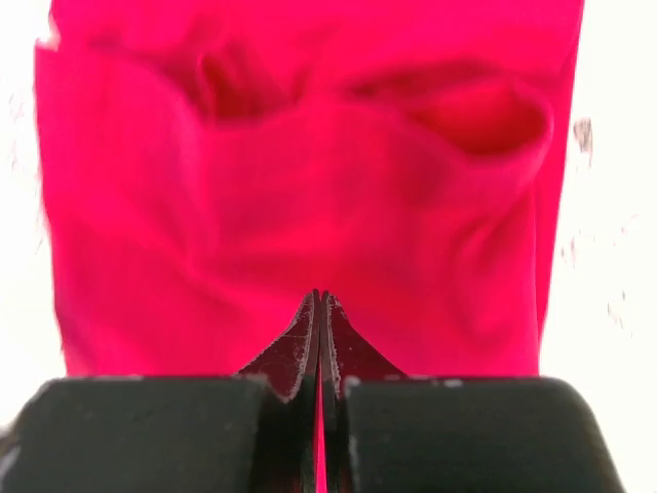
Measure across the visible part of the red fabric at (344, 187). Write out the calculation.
Actual span ≈ 24.1 cm
Edges: (43, 187), (559, 187)
Span in pixels = 559 - 43 = 516 px
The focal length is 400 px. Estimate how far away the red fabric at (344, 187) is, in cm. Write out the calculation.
Distance from the camera = focal length × actual span / span in pixels = 400 × 24.1 / 516 = 18.7 cm
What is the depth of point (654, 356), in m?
0.167
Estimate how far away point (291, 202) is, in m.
0.176
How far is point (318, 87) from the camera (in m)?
0.165
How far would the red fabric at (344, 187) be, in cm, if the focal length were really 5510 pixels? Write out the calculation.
Distance from the camera = focal length × actual span / span in pixels = 5510 × 24.1 / 516 = 257.3 cm
